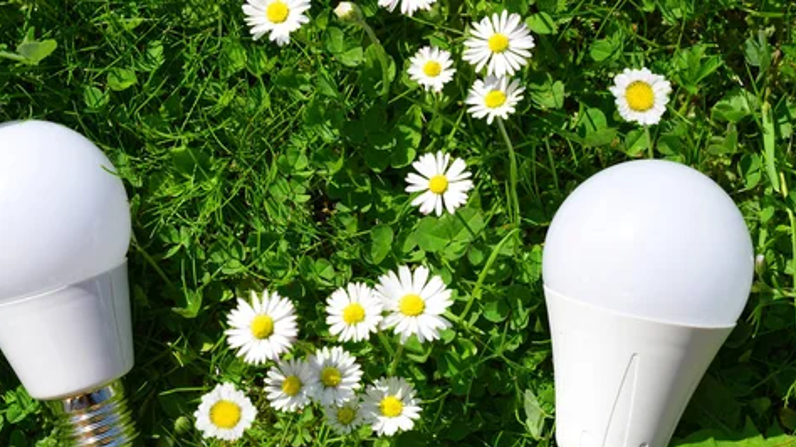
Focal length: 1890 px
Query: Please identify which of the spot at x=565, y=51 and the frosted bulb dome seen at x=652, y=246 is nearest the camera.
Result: the frosted bulb dome seen at x=652, y=246
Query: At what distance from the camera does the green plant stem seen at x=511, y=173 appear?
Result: around 603 mm
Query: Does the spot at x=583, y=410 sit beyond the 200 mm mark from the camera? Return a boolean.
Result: true
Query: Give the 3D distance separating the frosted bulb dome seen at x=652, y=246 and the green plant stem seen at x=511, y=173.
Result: around 83 mm
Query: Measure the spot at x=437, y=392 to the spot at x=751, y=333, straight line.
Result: around 101 mm
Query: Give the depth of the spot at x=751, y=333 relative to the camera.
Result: around 601 mm
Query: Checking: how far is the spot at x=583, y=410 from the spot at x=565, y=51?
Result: around 128 mm
